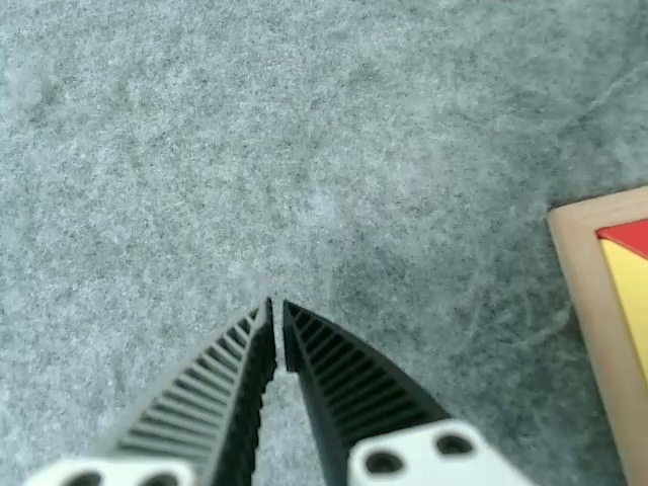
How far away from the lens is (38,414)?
173 millimetres

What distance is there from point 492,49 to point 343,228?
0.257ft

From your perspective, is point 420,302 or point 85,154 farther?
point 85,154

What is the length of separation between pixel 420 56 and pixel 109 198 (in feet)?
0.42

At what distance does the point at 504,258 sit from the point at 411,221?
32mm

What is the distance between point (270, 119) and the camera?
0.17 metres

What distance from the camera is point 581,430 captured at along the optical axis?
0.14 m

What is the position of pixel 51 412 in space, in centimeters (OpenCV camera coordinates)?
(-10.3, 6.1, 17.2)

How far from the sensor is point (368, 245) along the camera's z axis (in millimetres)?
156

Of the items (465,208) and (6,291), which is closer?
(465,208)

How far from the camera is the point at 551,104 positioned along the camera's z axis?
0.15 meters

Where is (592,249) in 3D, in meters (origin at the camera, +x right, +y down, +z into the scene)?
(0.079, -0.001, 0.135)

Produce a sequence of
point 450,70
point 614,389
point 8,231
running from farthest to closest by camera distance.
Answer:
1. point 8,231
2. point 450,70
3. point 614,389

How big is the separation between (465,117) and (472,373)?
8.4 cm

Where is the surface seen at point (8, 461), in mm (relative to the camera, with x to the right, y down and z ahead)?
(-121, 80, 173)

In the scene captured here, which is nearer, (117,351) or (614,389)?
(614,389)

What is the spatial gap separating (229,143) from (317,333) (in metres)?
0.09

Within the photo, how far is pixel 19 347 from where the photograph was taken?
0.18 metres

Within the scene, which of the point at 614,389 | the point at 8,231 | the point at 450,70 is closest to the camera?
the point at 614,389

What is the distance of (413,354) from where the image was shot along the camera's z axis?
148mm

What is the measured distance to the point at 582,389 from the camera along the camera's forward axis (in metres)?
0.14

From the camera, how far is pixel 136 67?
18.4 cm
